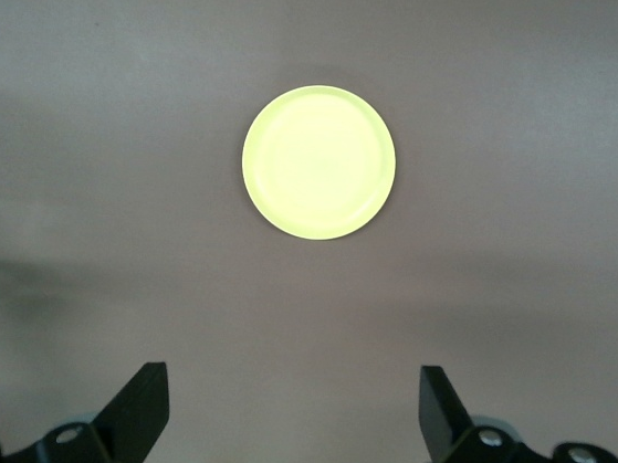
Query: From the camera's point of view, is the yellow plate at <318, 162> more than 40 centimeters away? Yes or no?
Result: yes
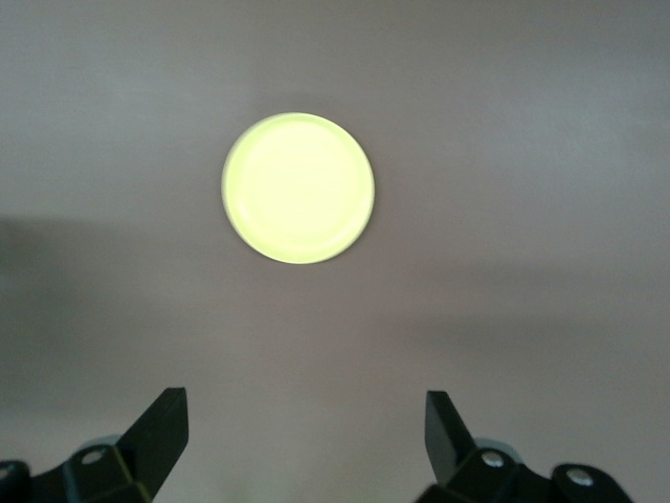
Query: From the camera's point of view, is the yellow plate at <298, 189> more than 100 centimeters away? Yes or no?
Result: no
